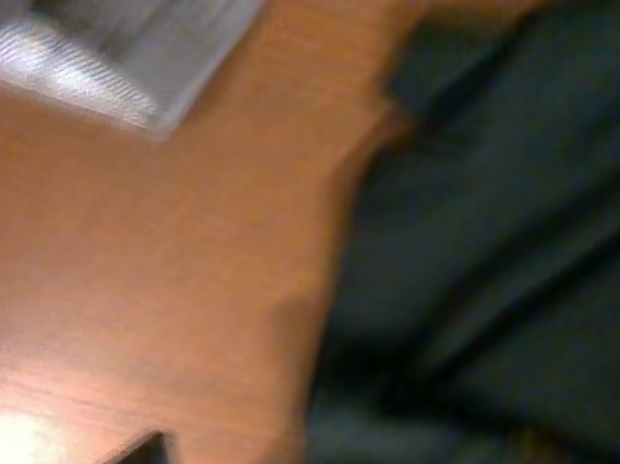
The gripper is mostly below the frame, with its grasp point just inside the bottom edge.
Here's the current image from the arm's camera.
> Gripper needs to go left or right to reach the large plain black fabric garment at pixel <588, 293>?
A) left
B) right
B)
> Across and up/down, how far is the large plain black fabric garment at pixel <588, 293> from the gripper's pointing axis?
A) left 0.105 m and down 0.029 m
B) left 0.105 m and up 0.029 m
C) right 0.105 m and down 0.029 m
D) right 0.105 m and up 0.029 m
C)
